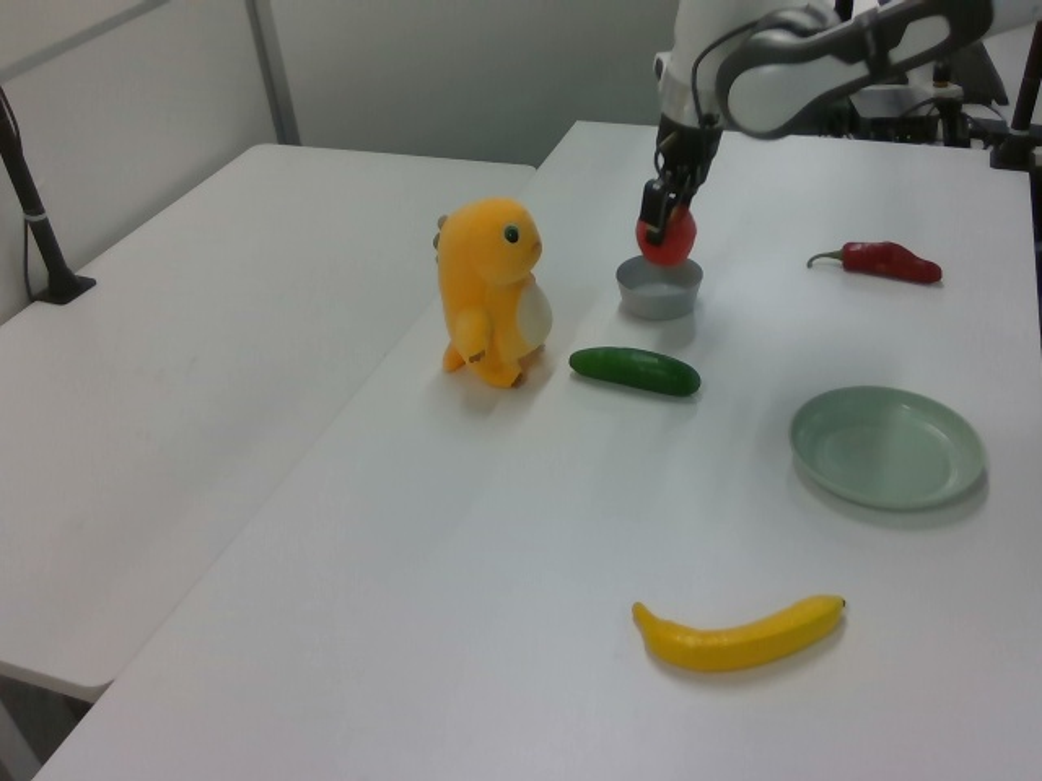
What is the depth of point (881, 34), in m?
0.911
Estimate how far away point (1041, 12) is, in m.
0.891
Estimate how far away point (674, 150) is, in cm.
116.6
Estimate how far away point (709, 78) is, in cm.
108.6
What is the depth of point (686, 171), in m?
1.203
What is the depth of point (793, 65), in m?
0.954
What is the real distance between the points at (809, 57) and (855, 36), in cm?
4.4
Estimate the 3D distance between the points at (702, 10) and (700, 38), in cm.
2.9
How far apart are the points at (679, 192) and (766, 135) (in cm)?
20.4
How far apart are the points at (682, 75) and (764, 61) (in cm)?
14.6
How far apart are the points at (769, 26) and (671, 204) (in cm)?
26.3
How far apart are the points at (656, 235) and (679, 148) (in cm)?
12.4
